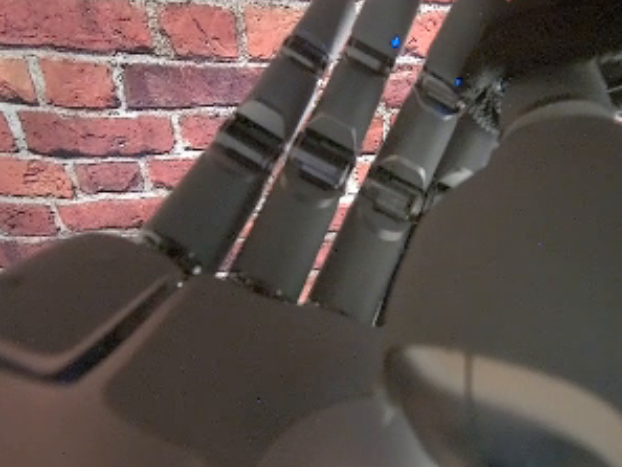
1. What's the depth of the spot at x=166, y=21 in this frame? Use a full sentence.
Measured from the camera, the spot at x=166, y=21 is 54 cm away.
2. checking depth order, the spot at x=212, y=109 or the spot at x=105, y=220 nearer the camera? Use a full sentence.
Comparing how far the spot at x=212, y=109 and the spot at x=105, y=220 are from the camera, the nearer is the spot at x=212, y=109.
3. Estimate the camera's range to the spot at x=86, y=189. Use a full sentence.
The distance from the camera to the spot at x=86, y=189 comes out to 71 cm.
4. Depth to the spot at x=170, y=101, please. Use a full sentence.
Along the camera's viewing axis, the spot at x=170, y=101 is 61 cm out.
